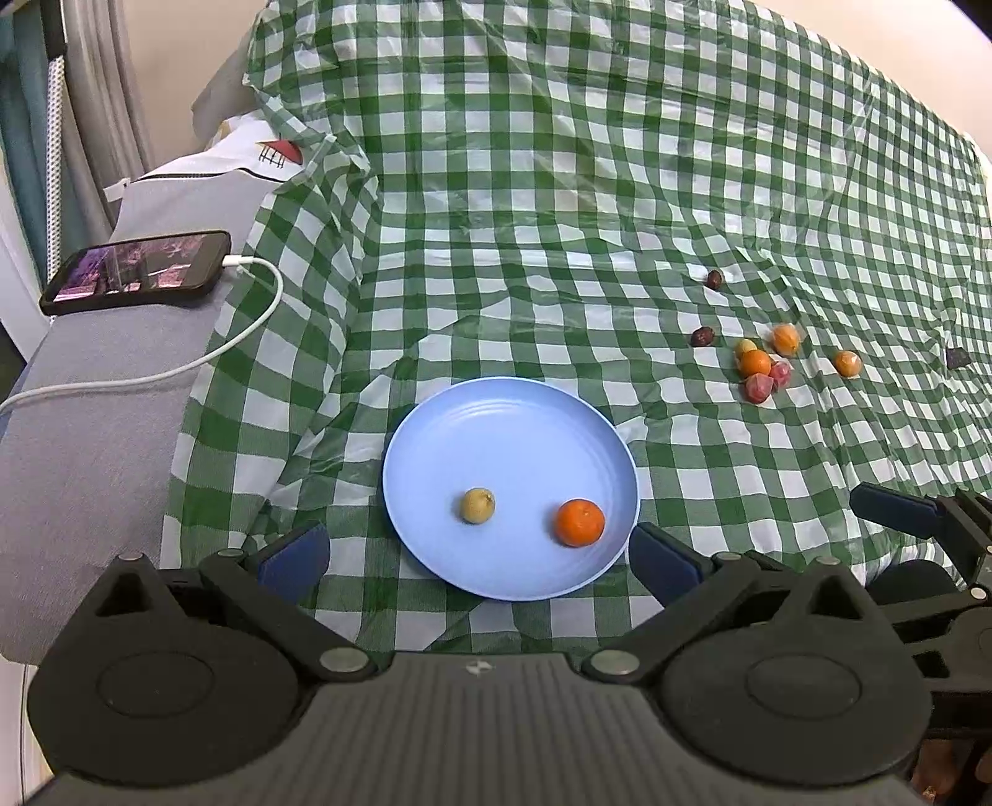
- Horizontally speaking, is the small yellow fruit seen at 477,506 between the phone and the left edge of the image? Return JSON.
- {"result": "no"}
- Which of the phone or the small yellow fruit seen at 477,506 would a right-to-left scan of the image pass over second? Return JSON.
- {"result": "the phone"}
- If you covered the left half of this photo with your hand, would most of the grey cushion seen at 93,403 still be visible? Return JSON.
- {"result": "no"}
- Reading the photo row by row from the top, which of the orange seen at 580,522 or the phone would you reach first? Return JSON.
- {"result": "the phone"}
